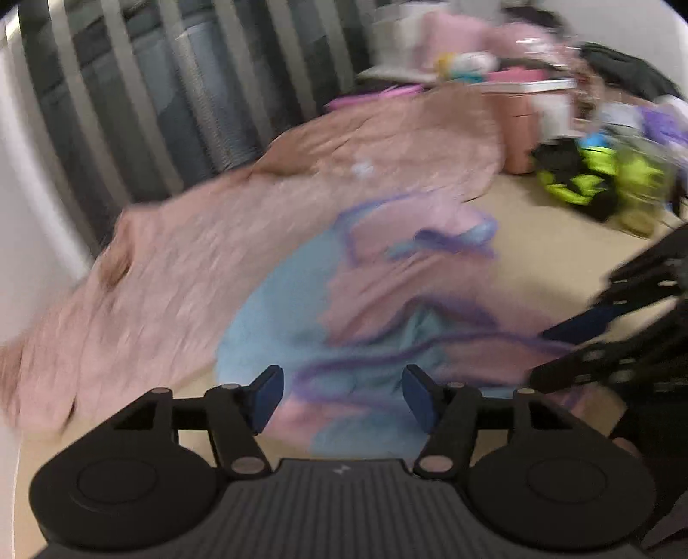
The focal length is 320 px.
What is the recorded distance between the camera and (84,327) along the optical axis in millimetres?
345

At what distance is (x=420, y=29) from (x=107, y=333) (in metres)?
0.876

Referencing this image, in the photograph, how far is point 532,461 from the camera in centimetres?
5.3

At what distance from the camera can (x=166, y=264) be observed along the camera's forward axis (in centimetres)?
48.6

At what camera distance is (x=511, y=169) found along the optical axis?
0.429 meters

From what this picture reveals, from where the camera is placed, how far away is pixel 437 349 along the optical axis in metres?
0.219

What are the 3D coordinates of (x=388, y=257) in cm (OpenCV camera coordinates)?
(4.3, -3.5, 30.8)

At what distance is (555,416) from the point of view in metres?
0.068

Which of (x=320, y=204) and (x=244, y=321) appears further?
(x=320, y=204)

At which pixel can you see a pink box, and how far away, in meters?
[520, 137], 0.391 meters

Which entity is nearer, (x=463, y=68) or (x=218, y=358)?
(x=218, y=358)

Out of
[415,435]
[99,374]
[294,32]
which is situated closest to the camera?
[415,435]

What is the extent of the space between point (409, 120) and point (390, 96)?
0.085 m

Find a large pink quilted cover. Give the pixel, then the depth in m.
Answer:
(214, 240), 0.501 m

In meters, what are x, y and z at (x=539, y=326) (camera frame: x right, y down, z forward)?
(0.149, 0.025, 0.213)

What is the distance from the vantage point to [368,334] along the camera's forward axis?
24.3 cm

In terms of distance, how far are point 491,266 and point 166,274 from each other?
0.455 meters

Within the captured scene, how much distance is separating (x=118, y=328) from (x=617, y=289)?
0.521m

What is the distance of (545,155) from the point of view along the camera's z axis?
1.124ft
